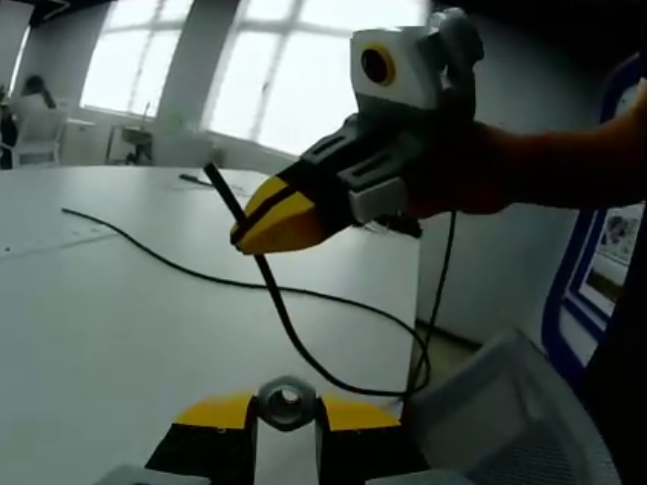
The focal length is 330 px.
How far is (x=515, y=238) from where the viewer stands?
211.7cm

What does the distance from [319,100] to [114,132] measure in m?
2.17

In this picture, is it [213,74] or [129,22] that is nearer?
[213,74]

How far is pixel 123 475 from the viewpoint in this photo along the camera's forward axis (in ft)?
0.16

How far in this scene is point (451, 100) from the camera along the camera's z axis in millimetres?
168

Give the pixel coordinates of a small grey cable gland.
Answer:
(285, 402)

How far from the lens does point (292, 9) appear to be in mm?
2491

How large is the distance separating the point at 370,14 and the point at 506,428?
2.95 meters

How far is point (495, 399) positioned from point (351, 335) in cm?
27.2

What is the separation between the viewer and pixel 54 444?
148mm

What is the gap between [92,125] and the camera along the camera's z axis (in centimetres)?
270.5

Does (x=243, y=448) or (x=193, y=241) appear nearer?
(x=243, y=448)

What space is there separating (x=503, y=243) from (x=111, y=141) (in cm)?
379.1

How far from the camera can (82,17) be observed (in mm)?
3248

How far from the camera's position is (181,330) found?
366 mm

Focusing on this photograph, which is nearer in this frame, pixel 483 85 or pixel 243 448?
pixel 243 448

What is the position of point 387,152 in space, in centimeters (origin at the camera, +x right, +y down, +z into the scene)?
(4.0, -5.5, 19.2)

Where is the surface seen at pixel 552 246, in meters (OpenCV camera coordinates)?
(1.727, 0.016, 1.987)
